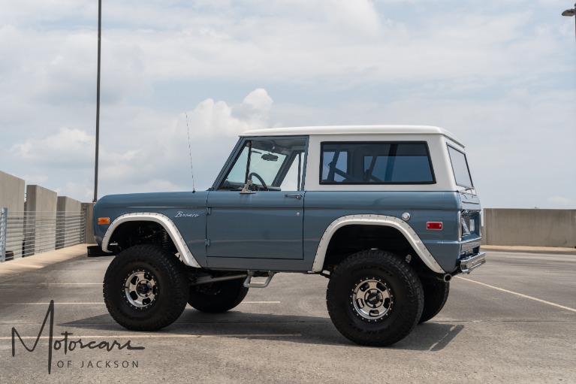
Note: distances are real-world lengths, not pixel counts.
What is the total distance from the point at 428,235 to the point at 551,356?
1.68 m

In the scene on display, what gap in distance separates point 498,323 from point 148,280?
14.7ft

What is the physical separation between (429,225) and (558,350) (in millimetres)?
1873

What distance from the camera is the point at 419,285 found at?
24.6 ft

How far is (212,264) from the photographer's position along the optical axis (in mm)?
8383

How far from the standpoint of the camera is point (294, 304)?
36.3 feet

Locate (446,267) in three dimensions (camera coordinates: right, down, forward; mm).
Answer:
(1637, 776, 7512)

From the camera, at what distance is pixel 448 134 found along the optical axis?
27.0 ft

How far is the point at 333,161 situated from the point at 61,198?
26.5 m

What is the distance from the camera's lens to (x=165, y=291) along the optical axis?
326 inches

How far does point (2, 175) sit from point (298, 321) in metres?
17.3

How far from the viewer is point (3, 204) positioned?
23828 mm

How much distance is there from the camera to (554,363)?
6879mm

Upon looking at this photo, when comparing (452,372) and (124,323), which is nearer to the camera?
(452,372)

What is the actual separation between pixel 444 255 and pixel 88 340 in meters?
3.83

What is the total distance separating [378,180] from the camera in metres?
7.96

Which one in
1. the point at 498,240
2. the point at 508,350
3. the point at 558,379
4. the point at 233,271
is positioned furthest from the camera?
the point at 498,240

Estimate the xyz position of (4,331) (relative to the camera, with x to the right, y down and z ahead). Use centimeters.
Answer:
(-327, 160, 839)

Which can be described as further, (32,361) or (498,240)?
(498,240)

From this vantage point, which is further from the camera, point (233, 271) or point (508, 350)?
point (233, 271)

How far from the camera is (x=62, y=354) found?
6.99 m

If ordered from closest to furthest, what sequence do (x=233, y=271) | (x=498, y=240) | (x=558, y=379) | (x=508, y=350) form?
(x=558, y=379) → (x=508, y=350) → (x=233, y=271) → (x=498, y=240)

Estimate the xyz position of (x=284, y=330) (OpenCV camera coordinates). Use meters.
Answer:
(-0.04, 1.65, 8.68)
